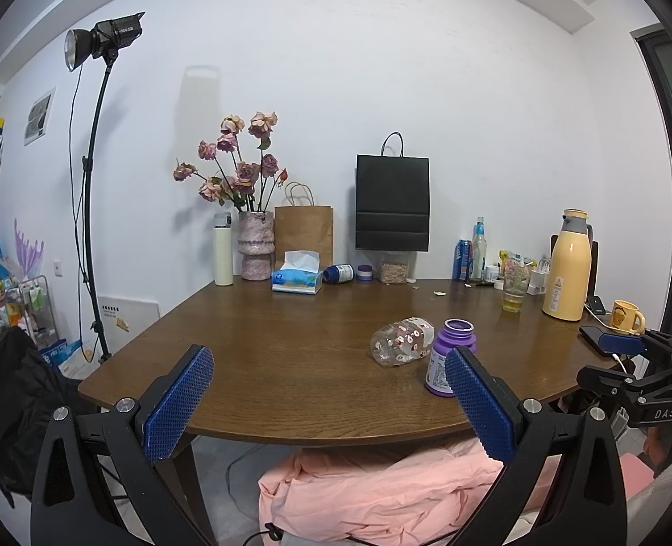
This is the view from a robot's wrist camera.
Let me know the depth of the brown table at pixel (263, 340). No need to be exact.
50 cm
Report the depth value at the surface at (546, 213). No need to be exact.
106 cm
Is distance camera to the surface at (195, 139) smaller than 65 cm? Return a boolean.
false
